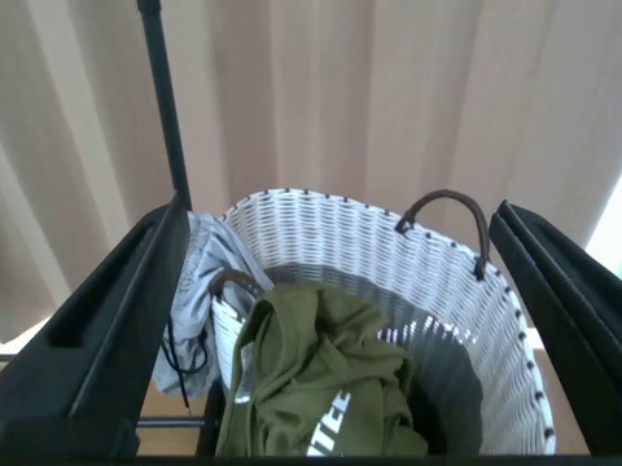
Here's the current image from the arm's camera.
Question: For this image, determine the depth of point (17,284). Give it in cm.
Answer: 96.0

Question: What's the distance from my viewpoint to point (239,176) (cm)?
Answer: 81.1

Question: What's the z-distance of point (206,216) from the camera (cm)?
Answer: 46.9

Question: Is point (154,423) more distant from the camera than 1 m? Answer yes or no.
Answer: no

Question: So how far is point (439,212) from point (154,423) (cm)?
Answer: 71.6

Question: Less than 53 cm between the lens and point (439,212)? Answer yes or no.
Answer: no

